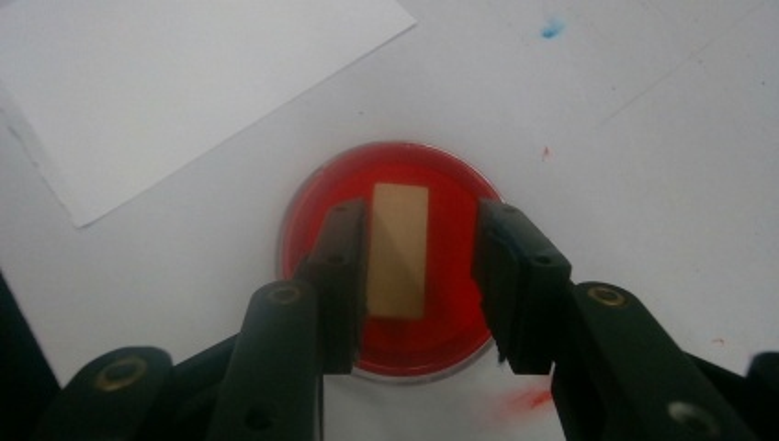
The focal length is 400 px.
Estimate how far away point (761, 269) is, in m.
0.15
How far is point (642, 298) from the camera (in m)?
0.14
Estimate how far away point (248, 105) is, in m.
0.15
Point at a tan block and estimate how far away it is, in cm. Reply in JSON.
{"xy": [399, 248], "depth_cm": 9.2}
